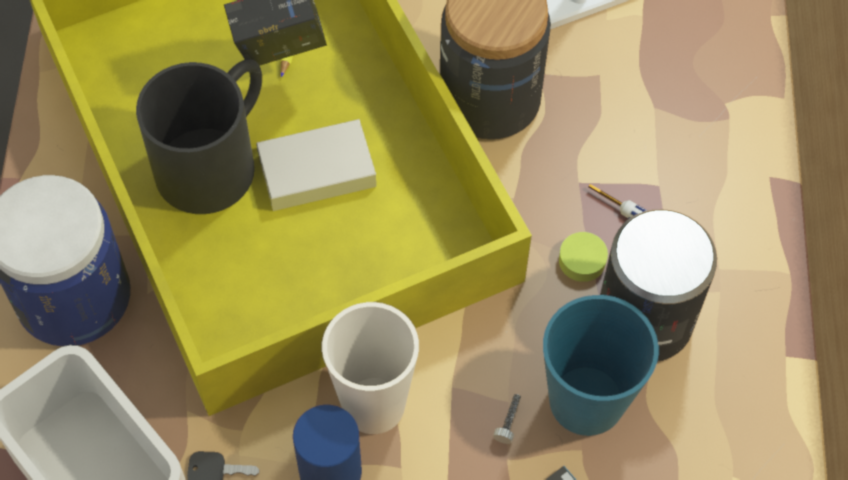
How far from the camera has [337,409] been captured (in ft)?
3.529

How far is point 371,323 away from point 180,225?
21.0 centimetres

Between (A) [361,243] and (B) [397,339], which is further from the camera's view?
(A) [361,243]

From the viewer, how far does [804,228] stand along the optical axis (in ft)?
4.033

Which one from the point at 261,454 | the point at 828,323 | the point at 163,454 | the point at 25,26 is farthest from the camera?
the point at 25,26

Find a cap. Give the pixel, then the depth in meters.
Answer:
[583,256], 1.200 meters

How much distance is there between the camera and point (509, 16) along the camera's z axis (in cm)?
116.8

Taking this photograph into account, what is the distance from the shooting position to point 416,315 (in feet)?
3.824

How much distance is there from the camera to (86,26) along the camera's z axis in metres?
1.311

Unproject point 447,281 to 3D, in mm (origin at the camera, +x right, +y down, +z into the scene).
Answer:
(17, 30, 1140)

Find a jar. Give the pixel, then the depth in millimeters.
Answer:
(495, 62), 1168 millimeters

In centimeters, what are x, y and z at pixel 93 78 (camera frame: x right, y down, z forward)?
(-27.0, -13.2, 128.6)

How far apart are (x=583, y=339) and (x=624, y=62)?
0.919 feet

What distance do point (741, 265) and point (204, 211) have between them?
0.418 m

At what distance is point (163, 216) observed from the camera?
122.6cm

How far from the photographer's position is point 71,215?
3.599 ft

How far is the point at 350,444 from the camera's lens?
3.490 feet

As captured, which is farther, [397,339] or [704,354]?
[704,354]

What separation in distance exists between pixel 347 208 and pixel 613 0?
11.59 inches
